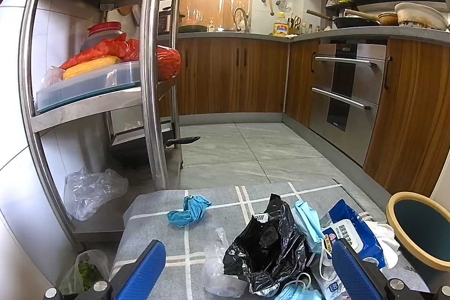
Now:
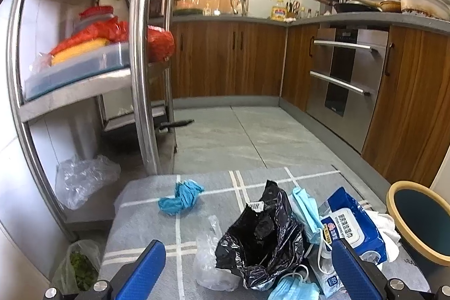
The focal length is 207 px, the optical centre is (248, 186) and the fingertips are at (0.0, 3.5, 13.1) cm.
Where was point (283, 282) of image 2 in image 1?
[287, 289]
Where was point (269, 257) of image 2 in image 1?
[274, 264]
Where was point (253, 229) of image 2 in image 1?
[259, 238]
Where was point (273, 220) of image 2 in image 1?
[277, 230]
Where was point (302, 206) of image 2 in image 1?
[304, 217]
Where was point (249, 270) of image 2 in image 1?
[255, 276]
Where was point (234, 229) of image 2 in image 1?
[240, 239]
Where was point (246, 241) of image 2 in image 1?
[251, 250]
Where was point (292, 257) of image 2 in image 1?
[295, 265]
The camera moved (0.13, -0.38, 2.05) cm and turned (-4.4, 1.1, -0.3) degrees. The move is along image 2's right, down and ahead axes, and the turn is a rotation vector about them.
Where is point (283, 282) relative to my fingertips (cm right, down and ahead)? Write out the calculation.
Same point in image 1: (287, 289)
Lens distortion: too large to triangulate
Depth by eye ≈ 24.1 cm
Right of the camera ≈ 4.4 cm
Down from the camera ≈ 12.2 cm
Offset = (right, down, depth) − fingertips = (4.4, 12.2, 24.1) − (0.0, 3.5, 13.1) = (4.4, 8.7, 11.0) cm
Between the fingers? no
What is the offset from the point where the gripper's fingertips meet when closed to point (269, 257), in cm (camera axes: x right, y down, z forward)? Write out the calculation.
Same point in image 1: (274, 264)
Lens distortion: too large to triangulate
Depth by eye ≈ 21.3 cm
Right of the camera ≈ 2.3 cm
Down from the camera ≈ 7.7 cm
Offset = (right, down, depth) − fingertips = (2.3, 7.7, 21.3) − (0.0, 3.5, 13.1) = (2.3, 4.2, 8.2) cm
Between the fingers? no
